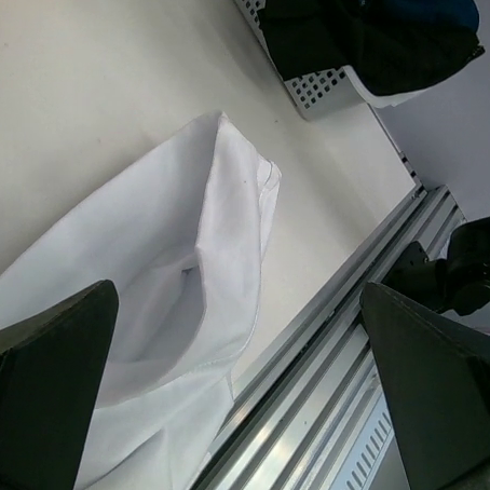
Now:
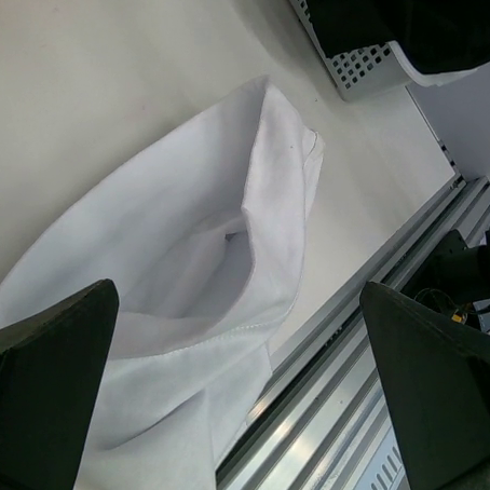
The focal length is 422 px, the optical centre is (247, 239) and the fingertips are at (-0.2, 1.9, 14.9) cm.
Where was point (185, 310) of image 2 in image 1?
[142, 352]
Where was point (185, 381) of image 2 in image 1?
[143, 423]
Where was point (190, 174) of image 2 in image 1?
[146, 209]
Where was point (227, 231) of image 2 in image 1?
[183, 267]
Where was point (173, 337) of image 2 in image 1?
[128, 383]
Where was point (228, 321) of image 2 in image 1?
[183, 364]
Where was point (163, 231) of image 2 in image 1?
[121, 267]
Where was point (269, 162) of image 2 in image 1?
[223, 198]
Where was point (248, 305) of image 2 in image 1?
[202, 348]
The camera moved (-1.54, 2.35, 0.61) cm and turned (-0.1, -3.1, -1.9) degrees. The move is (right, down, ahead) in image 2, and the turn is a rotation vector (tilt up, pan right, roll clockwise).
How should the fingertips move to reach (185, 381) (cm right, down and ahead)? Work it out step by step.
Same point in image 1: (143, 423)
Lens distortion: small
Corrected for the turn = (143, 423) rotated by (0.1, 3.1, 1.9) degrees = (161, 417)
Shift in y = 417 - 381 = 36 px
Pixels from centre = 417 - 239 = 178 px
Depth = (focal length * move down - pixels from centre * move ahead) / shift = (422 * 2.35 - 178 * 0.61) / 36 = (991.7 - 108.58) / 36 = 883.12 / 36 = 24.5 cm
Right of the camera = (x - centre x) * depth / focal length = (185 - 247) * 24.5 / 422 = -3.6 cm
Down from the camera = (y - centre y) * depth / focal length = (381 - 239) * 24.5 / 422 = 8.2 cm
From the fingertips = (right, down, depth) - fingertips = (-3.6, 8.2, 24.5) - (-0.2, 1.9, 14.9) = (-3.4, 6.3, 9.6) cm
Between the fingers? no
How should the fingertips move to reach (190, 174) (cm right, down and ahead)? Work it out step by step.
Same point in image 1: (146, 209)
Lens distortion: small
Corrected for the turn = (146, 209) rotated by (0.1, 3.1, 1.9) degrees = (171, 206)
Shift in y = 206 - 174 = 32 px
Pixels from centre = 206 - 239 = -33 px
Depth = (focal length * move down - pixels from centre * move ahead) / shift = (422 * 2.35 - (-33) * 0.61) / 32 = (991.7 - (-20.13)) / 32 = 1011.83 / 32 = 31.6 cm
Right of the camera = (x - centre x) * depth / focal length = (190 - 247) * 31.6 / 422 = -4.3 cm
Down from the camera = (y - centre y) * depth / focal length = (174 - 239) * 31.6 / 422 = -4.9 cm
From the fingertips = (right, down, depth) - fingertips = (-4.3, -4.9, 31.6) - (-0.2, 1.9, 14.9) = (-4.1, -6.8, 16.7) cm
Between the fingers? no
